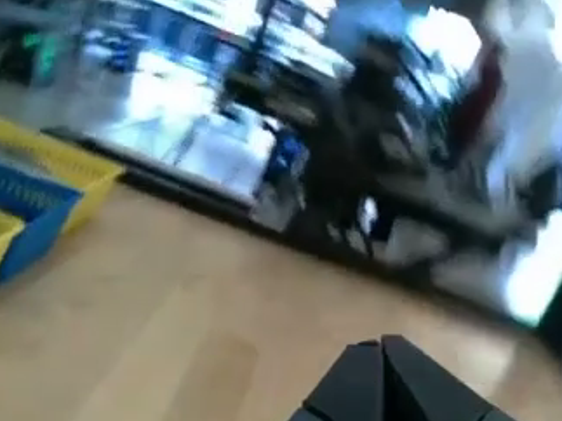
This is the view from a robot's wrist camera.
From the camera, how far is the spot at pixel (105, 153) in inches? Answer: Approximately 32.3 inches.
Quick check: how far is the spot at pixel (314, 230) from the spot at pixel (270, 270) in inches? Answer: 5.2 inches or so.
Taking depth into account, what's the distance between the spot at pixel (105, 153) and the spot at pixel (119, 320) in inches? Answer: approx 16.2 inches
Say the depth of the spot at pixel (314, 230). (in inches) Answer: The depth is 31.3 inches.
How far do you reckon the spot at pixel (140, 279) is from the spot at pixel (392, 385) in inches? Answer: Roughly 19.0 inches in a straight line.
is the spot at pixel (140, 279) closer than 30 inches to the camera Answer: Yes.
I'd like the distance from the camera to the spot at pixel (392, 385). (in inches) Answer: About 3.3 inches.
